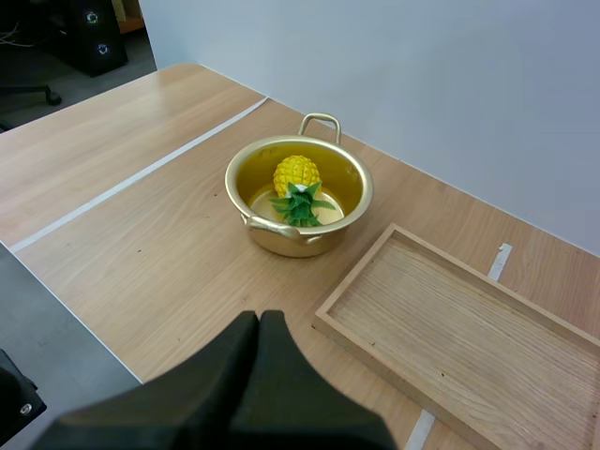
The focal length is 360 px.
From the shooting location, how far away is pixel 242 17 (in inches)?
22.97

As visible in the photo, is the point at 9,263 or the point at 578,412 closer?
the point at 578,412

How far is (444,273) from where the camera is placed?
41.3 centimetres

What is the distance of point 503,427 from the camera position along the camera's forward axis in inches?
12.24

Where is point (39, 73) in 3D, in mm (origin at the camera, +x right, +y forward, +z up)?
(-1509, 2053, 884)

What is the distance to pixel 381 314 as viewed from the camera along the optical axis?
1.227 feet

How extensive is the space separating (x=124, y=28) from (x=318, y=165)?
2.398 meters

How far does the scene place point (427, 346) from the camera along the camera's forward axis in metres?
0.354

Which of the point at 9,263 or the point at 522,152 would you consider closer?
the point at 522,152

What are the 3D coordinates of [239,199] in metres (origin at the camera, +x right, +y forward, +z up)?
(-0.068, 0.382, 0.031)

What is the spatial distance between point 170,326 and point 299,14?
454 mm

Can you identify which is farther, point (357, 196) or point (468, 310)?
point (357, 196)

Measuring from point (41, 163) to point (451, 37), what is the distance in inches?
21.81

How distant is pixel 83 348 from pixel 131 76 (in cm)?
166.0

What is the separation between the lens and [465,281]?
1.337ft

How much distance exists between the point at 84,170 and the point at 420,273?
460 mm

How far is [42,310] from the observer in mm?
1122

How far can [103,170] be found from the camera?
1.631 feet

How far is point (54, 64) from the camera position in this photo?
7.017ft

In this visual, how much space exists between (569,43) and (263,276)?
0.390 meters

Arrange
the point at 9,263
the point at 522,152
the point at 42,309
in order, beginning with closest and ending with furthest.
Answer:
the point at 522,152, the point at 42,309, the point at 9,263

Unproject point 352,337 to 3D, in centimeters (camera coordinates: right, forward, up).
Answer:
(4.5, 33.9, -10.2)

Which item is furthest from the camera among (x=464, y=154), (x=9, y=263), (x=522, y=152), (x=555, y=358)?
(x=9, y=263)
